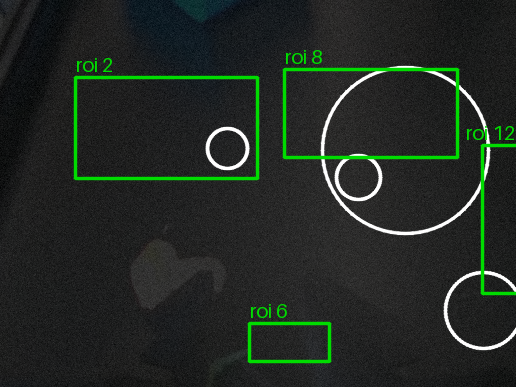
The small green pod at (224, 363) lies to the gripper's left.
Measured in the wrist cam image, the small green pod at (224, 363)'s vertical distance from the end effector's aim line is 5.0 cm down.
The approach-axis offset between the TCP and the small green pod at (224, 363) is 3.1 cm.
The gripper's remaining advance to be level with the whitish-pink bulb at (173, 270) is 5.5 cm.
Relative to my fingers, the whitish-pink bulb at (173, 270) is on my left.
